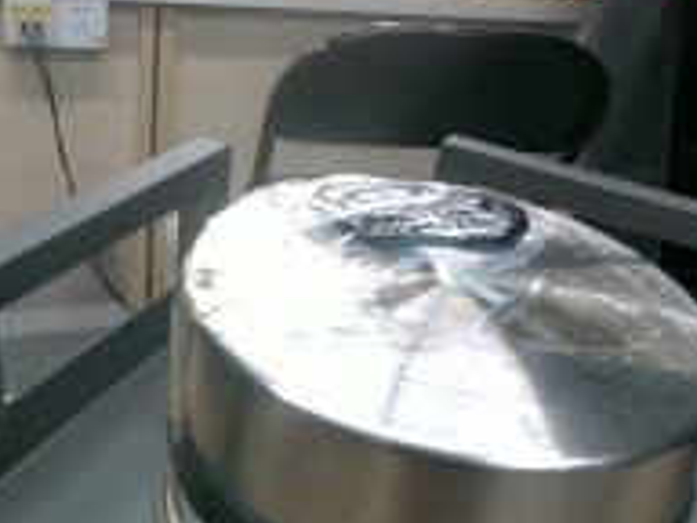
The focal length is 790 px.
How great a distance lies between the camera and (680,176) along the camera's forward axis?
4.999 feet

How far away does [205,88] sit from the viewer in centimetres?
153.2

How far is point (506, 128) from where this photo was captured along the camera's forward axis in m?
1.049

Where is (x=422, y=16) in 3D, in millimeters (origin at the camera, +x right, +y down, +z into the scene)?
(154, -513, 1635)

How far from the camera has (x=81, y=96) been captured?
1.435 meters

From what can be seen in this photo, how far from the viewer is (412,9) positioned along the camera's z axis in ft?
5.258

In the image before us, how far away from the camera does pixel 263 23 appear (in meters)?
1.517

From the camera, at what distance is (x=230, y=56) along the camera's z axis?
152.1 centimetres

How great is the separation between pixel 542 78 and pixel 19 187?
994mm

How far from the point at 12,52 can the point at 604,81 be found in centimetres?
98.9

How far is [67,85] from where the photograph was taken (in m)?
1.414

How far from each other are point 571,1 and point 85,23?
1010 millimetres

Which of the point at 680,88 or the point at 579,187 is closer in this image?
the point at 579,187

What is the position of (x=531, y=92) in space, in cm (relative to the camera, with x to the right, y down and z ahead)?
(23.2, -21.6, 101.0)

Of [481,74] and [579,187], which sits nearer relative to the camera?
[579,187]

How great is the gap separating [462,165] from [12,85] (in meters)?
1.256

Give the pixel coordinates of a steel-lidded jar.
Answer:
(437,394)
